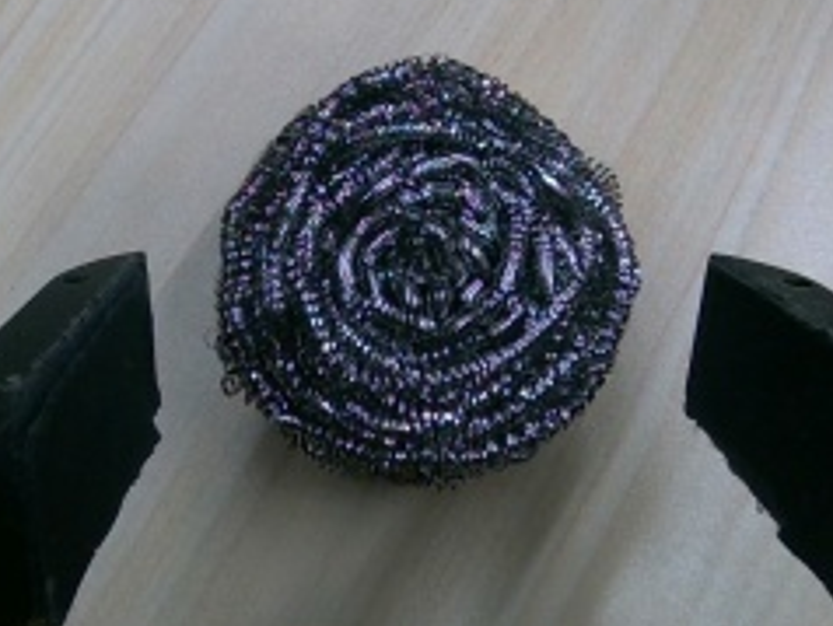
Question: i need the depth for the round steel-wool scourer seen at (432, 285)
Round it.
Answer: About 0.09 meters

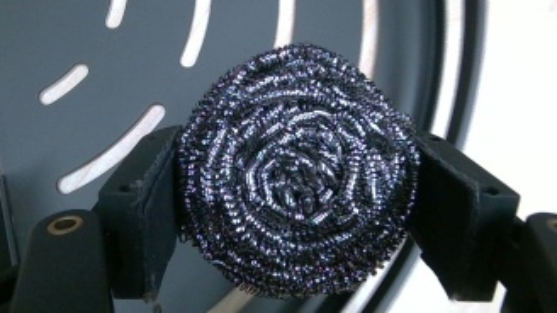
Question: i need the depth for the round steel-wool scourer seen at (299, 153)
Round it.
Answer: About 0.08 meters

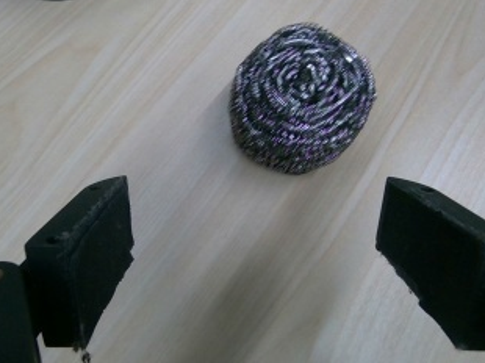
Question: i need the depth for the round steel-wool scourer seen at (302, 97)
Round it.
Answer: About 0.13 meters

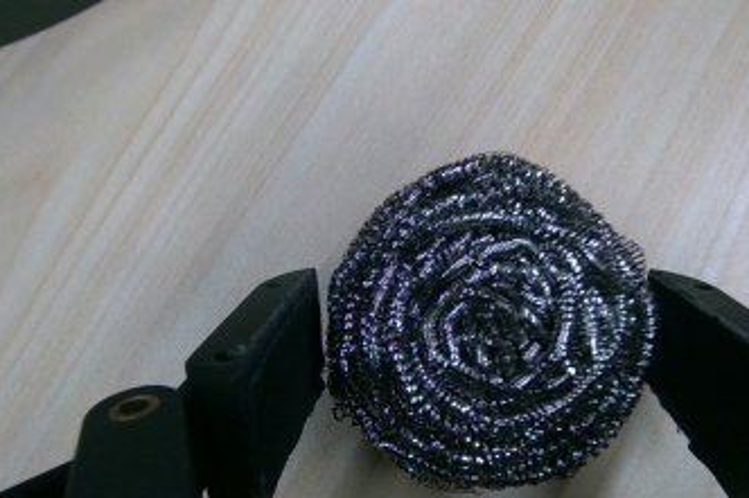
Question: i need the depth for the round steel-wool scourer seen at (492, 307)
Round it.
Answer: About 0.08 meters

